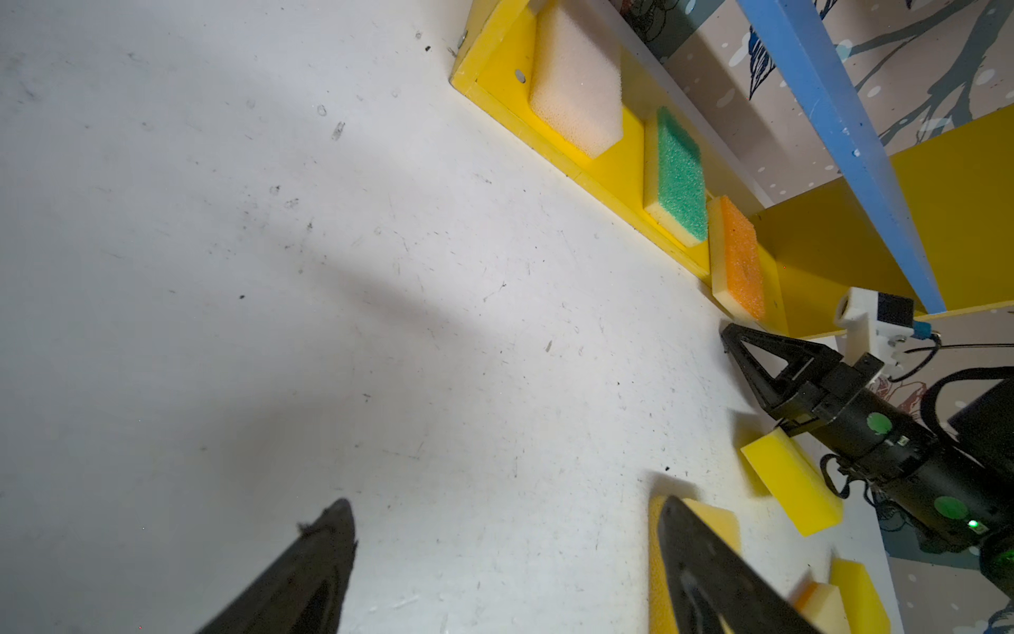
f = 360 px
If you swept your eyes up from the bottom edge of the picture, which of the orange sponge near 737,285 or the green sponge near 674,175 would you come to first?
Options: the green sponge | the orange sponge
the orange sponge
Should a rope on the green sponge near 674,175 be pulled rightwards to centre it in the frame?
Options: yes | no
no
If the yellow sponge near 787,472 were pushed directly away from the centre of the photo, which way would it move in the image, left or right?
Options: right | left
right
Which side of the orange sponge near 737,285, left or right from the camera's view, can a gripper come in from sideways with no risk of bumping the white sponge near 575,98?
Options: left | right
right
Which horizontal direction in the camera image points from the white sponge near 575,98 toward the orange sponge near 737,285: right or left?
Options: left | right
right
